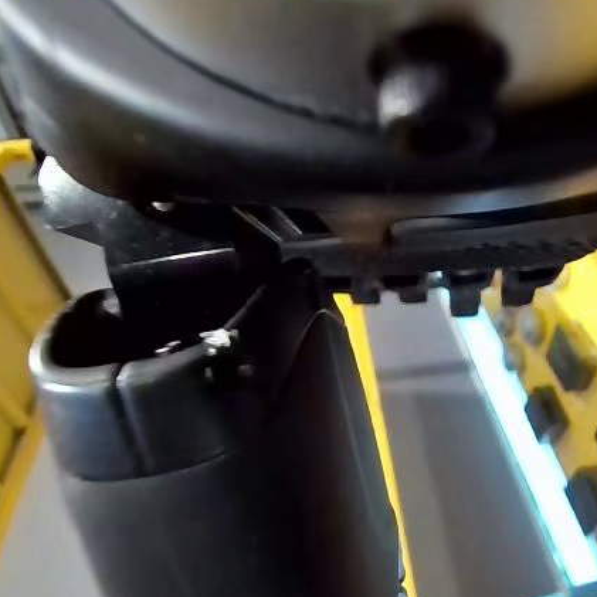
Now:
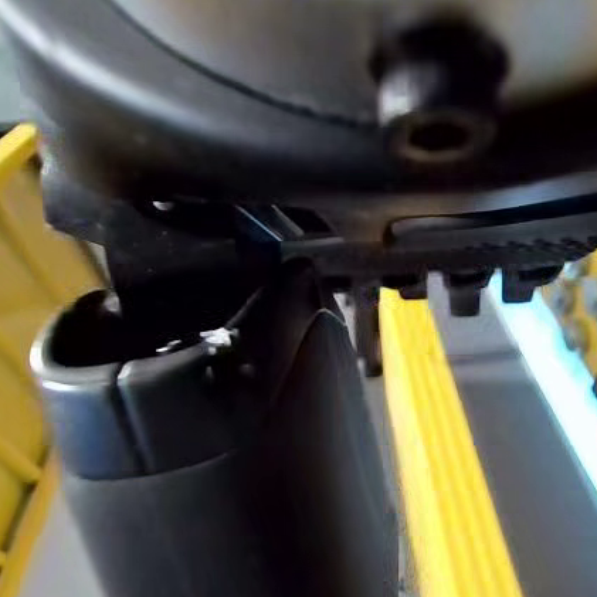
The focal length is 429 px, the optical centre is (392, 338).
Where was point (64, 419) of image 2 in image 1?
on the gripper
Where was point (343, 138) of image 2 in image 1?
on the gripper
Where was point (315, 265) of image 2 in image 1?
on the gripper
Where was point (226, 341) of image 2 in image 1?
on the gripper
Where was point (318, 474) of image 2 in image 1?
on the gripper
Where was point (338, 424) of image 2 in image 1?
on the gripper
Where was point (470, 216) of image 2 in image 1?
on the gripper
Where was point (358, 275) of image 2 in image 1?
on the gripper
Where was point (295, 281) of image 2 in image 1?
on the gripper
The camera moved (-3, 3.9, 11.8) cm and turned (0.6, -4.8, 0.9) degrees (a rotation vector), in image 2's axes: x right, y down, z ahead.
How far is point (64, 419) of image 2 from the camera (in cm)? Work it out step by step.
Same point in image 1: it moves with the camera, so can't triangulate
Depth ≈ 5.1 cm
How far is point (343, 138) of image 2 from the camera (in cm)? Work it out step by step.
Same point in image 1: it moves with the camera, so can't triangulate
Depth ≈ 5.1 cm
